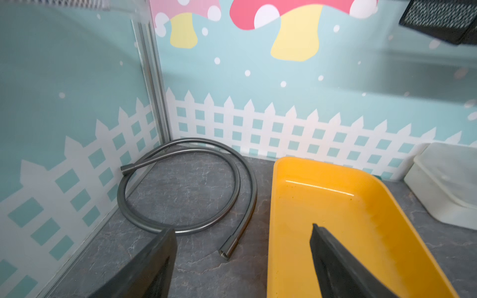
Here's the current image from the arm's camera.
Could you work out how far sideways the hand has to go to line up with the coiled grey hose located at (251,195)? right: 0.027 meters
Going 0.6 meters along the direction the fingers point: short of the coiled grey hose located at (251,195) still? no
